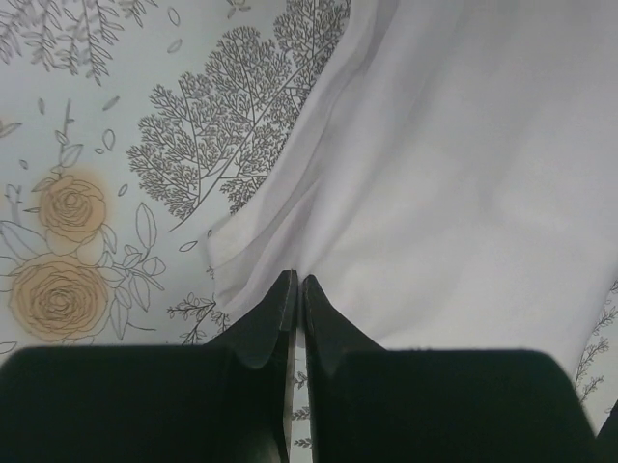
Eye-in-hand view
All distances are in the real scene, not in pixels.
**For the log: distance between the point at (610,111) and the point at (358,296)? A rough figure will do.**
about 163 mm

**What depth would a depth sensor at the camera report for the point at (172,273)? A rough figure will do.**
about 175 mm

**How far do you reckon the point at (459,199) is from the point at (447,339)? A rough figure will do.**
about 74 mm

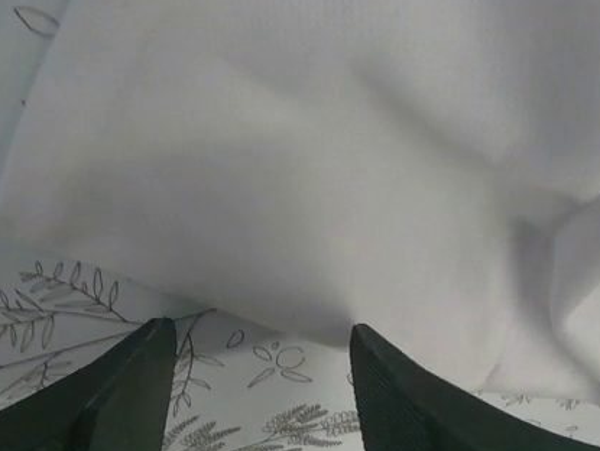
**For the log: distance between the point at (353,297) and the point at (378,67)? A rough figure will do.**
about 60 mm

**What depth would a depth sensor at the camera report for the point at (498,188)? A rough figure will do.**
about 148 mm

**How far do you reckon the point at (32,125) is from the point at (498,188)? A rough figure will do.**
about 112 mm

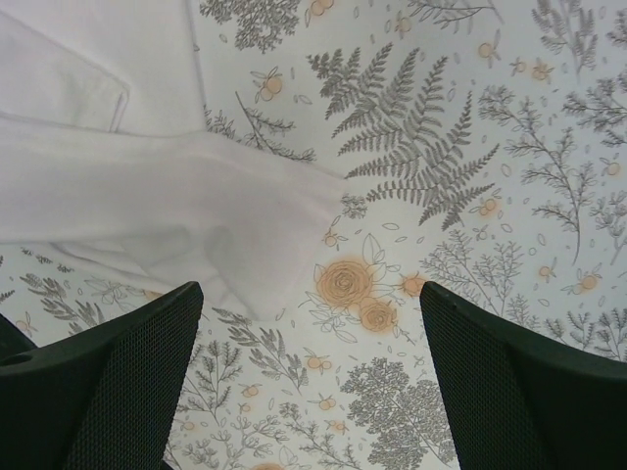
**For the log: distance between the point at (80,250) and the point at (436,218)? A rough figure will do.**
about 263 mm

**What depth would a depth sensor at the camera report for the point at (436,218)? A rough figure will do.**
about 287 mm

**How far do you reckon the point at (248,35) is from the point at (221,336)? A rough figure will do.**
about 221 mm

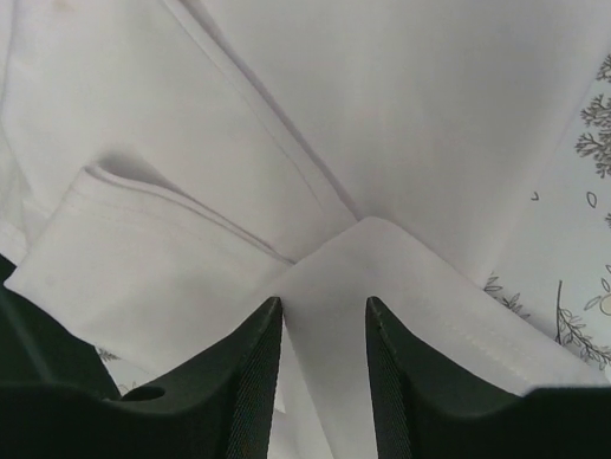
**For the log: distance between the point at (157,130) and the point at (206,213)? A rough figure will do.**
about 40 mm

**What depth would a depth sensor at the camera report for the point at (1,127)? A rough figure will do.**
about 228 mm

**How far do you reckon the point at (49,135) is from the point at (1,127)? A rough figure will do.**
about 30 mm

